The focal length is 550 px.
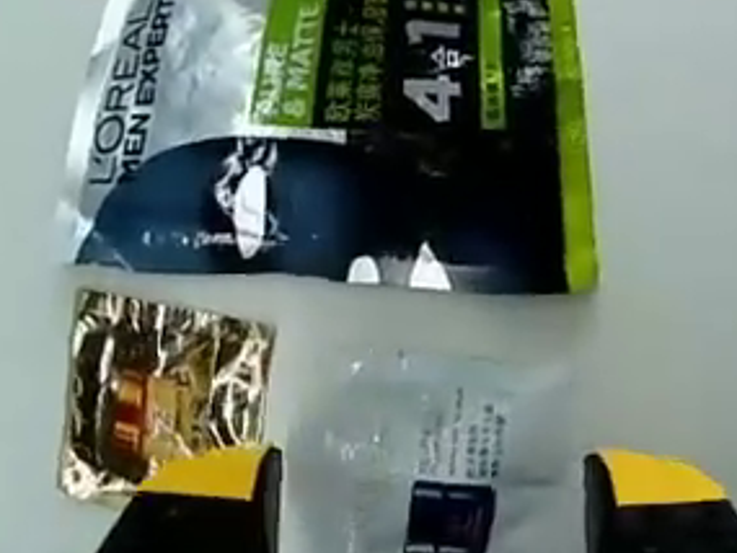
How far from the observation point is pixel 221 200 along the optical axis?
14.6 centimetres

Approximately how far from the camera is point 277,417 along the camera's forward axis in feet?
0.458

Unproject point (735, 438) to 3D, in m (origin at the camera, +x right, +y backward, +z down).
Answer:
(0.104, -0.128, 0.051)

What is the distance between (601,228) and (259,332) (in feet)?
0.315

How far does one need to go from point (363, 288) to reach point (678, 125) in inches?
4.17

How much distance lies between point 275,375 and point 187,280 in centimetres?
3.6

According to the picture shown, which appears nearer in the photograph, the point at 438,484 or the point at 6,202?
the point at 438,484

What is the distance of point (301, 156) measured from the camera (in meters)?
0.145

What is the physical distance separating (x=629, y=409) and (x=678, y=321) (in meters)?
0.028

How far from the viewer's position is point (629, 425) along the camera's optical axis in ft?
0.431

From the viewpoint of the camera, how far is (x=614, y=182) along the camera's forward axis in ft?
0.462

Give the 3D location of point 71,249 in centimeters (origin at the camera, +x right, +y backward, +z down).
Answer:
(-9.1, -14.9, -0.6)

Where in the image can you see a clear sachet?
(430, 466)

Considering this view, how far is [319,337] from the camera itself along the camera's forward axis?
0.464ft

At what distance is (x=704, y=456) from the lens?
128 millimetres

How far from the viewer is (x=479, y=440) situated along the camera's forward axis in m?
0.135

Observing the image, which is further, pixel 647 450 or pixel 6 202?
pixel 6 202
